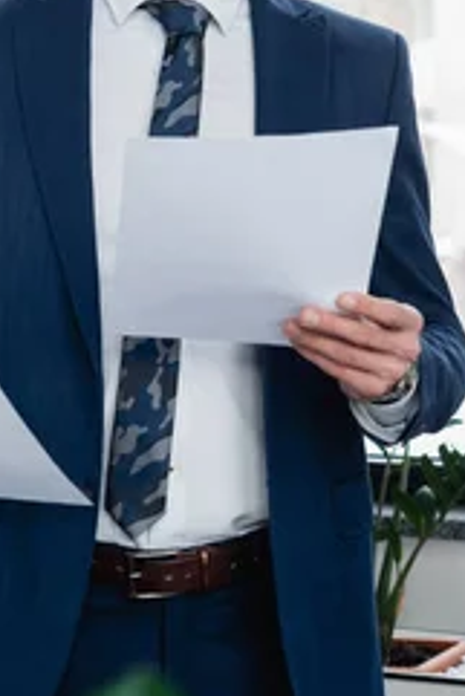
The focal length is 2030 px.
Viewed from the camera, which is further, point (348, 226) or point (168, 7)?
point (168, 7)

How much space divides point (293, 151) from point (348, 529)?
1.50 feet

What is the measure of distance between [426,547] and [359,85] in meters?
1.00

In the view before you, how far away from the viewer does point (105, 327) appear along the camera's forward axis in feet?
5.98

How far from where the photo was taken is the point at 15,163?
185 cm

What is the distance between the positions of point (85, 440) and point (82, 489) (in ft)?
0.14

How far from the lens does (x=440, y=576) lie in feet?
9.00

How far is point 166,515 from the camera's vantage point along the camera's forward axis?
1802mm

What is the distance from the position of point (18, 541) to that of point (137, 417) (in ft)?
0.49

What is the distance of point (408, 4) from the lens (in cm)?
282

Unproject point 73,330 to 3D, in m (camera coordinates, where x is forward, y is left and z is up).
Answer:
(1.82, 0.14, 0.02)

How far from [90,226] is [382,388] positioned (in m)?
0.33

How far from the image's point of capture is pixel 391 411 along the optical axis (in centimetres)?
174

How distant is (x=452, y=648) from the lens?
2555 millimetres

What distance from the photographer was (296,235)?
156cm

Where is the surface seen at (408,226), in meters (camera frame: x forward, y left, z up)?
(1.91, -0.17, 0.11)

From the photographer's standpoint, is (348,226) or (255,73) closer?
(348,226)

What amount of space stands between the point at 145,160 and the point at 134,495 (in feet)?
1.20

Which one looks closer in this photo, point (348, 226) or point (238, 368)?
point (348, 226)

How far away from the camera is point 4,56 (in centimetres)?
188

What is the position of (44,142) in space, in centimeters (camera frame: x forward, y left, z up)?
(184, 17, 19)
